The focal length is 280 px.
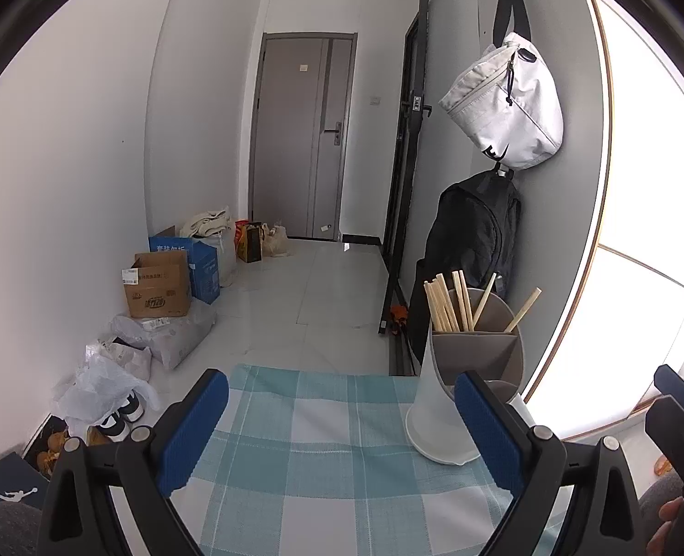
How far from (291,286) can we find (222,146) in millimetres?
1206

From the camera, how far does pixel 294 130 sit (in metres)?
2.205

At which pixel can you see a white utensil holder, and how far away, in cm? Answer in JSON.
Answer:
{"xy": [446, 411], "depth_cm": 23.1}

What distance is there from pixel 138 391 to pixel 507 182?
111.3cm

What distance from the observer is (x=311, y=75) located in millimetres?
2000

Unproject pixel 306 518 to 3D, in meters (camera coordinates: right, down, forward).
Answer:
(-0.033, 0.222, 0.191)

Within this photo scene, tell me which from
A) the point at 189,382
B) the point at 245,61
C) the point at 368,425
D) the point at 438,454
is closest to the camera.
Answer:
the point at 438,454

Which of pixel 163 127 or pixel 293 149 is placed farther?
pixel 293 149

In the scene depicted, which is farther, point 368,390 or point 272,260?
point 272,260

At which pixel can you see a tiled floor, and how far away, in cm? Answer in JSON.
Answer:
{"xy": [295, 305], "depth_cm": 142.5}

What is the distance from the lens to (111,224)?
2.658ft

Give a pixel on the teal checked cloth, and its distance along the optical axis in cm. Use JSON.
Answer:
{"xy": [331, 470], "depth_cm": 24.7}

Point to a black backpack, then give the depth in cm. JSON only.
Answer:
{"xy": [469, 241], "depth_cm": 48.9}

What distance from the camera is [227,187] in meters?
2.062

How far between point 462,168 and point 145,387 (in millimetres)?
1209

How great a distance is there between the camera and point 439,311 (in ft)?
0.891

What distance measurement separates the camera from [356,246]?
2480 millimetres

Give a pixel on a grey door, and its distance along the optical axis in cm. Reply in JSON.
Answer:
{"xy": [304, 135], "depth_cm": 222.4}

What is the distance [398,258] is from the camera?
1111mm

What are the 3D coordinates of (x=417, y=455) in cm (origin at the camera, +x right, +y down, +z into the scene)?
(8.8, 20.1, 26.9)

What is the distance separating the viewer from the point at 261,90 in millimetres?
2046

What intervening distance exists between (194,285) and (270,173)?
5.027ft
